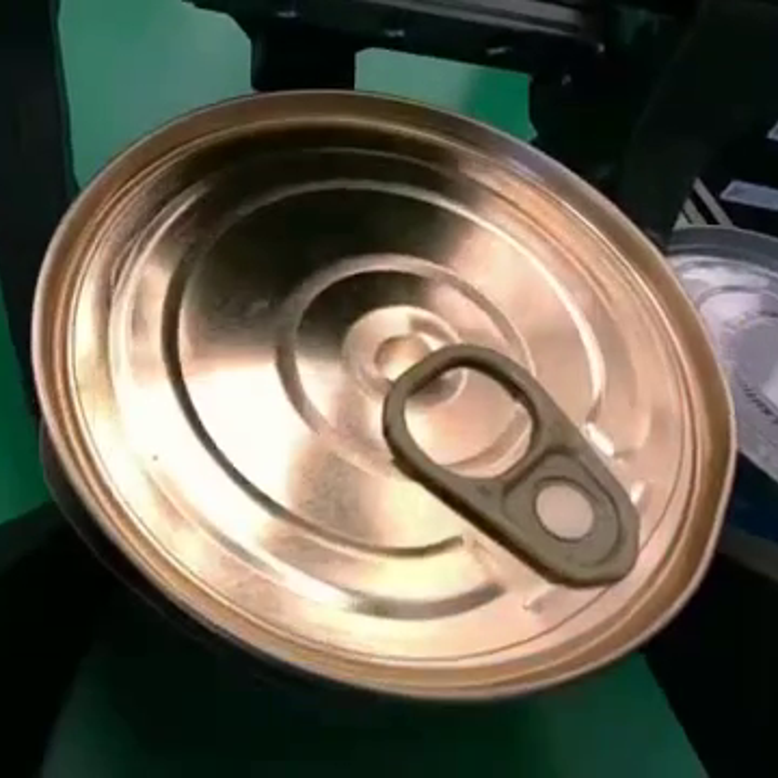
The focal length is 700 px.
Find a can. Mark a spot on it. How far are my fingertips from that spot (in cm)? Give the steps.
Where the fingertips would meet: pixel (356, 519), depth ≈ 11.0 cm
Can: pixel (383, 390), depth ≈ 8.1 cm
Forward = object depth - fingertip depth = 8.1 - 11.0 = -2.9 cm
Right of the fingertips ≈ 0.1 cm
Down from the fingertips ≈ -2.0 cm
Straight-line distance = √(forward² + right² + down²) = √((-2.9)² + 0.1² + (-2.0)²) = 3.5 cm
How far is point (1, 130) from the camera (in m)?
0.10
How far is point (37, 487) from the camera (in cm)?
11.5
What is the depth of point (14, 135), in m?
0.10
